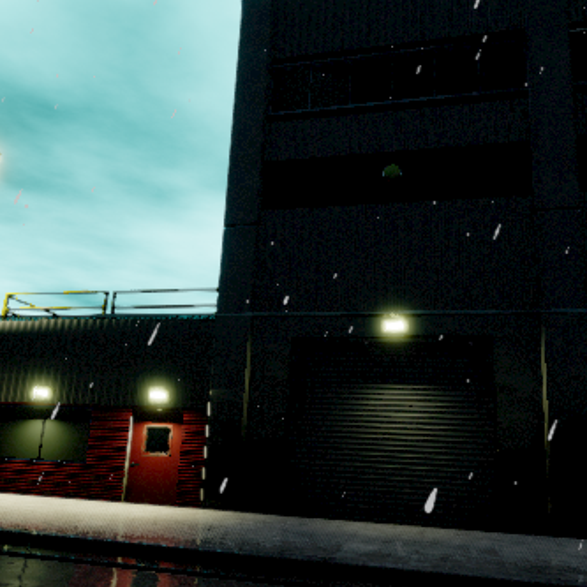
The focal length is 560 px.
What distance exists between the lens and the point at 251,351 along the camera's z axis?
47.8 feet

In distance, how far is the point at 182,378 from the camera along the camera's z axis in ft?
48.8

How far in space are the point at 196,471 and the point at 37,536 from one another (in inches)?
220

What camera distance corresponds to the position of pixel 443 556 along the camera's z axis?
8.61m

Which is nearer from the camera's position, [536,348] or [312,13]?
[536,348]

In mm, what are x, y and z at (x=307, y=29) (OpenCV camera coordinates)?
(418, -7683, 17001)

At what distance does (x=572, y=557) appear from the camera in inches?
355

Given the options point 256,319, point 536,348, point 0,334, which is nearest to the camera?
point 536,348

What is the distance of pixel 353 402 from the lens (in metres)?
13.9

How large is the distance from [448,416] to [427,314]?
8.19 ft

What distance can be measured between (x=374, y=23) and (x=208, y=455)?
502 inches

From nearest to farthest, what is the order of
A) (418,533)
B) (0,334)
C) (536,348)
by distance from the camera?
1. (418,533)
2. (536,348)
3. (0,334)

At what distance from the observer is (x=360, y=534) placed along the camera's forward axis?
34.4ft

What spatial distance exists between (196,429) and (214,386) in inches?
47.1

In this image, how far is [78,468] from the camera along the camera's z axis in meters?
14.9

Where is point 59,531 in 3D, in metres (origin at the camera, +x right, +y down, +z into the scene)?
(-3.91, 3.99, 9.21)

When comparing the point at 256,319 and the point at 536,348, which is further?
the point at 256,319

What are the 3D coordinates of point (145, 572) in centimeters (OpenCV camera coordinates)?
(-208, 394, 774)

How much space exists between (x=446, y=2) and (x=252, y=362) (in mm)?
11275

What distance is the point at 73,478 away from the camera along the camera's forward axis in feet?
48.7

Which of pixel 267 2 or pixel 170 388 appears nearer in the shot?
pixel 170 388

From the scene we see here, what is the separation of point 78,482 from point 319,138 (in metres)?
11.4

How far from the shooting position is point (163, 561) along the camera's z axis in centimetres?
816
